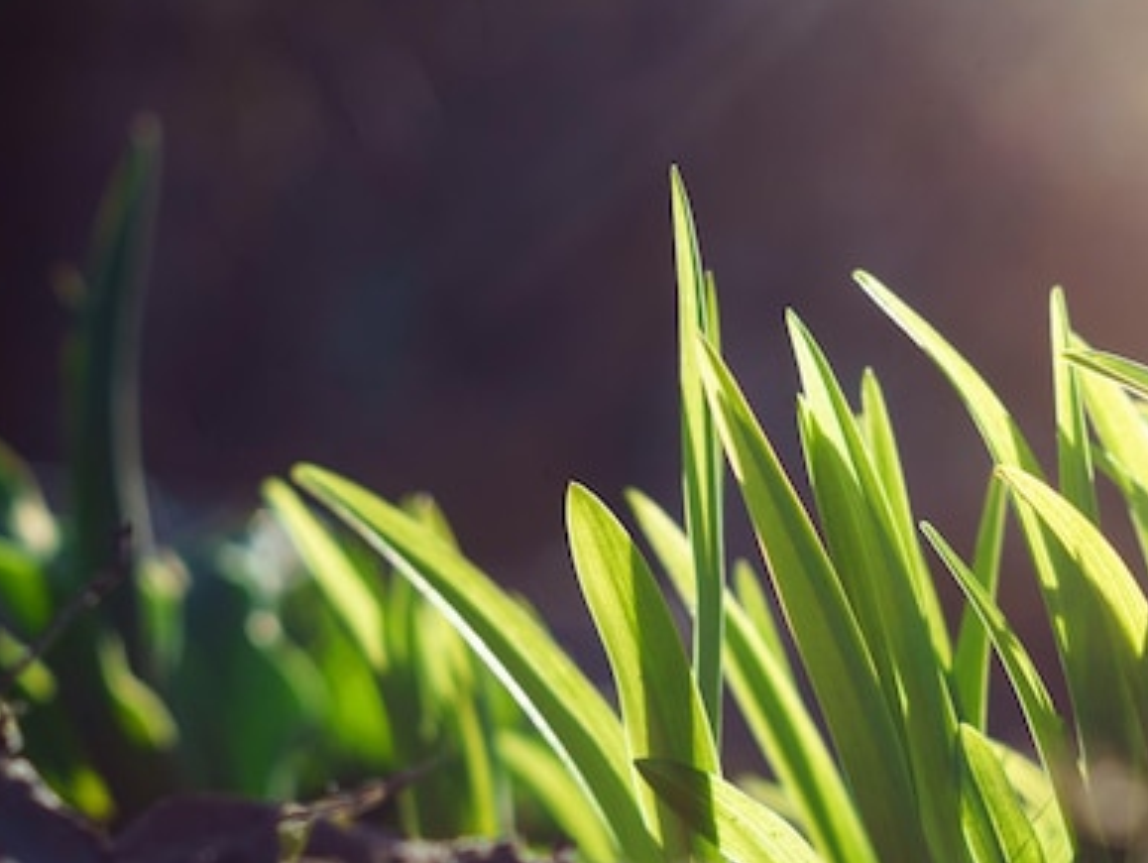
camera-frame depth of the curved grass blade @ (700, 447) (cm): 52
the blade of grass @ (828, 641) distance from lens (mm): 519
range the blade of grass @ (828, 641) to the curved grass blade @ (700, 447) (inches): 2
